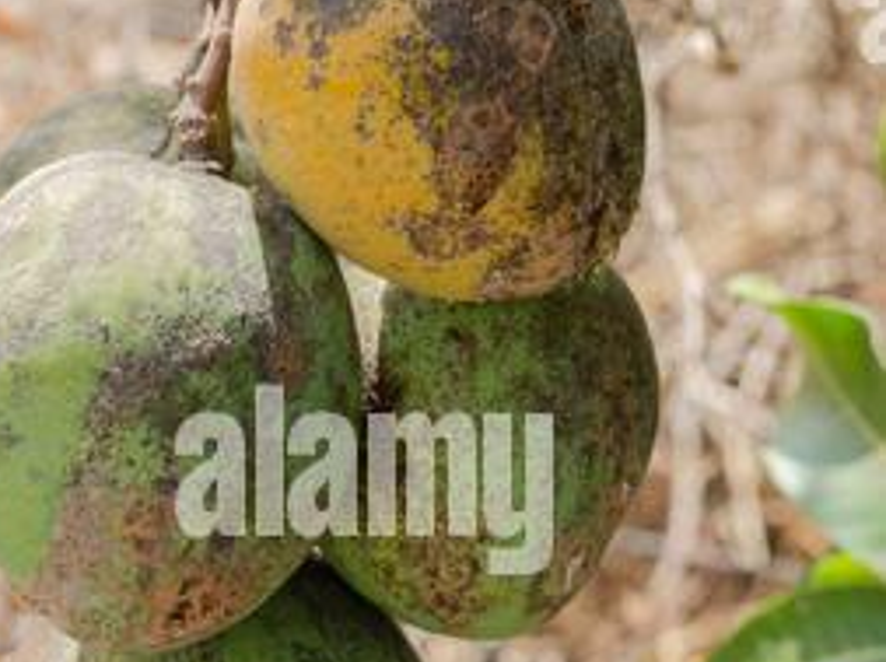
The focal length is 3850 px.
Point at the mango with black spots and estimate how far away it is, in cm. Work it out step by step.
Position in the image: (124, 387)
Edge pixels: (92, 642), (159, 162)
Size in the image = sqrt((159 - 92)**2 + (642 - 162)**2) = 485 px
Real size ~ 9.5 cm
Distance from the camera = focal length * real size / size in the image = 3850 * 9.5 / 485 = 75.4 cm
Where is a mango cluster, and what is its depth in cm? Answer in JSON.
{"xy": [330, 299], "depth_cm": 77.0}
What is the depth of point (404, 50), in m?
0.741
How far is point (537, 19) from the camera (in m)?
0.744
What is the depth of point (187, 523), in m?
0.748
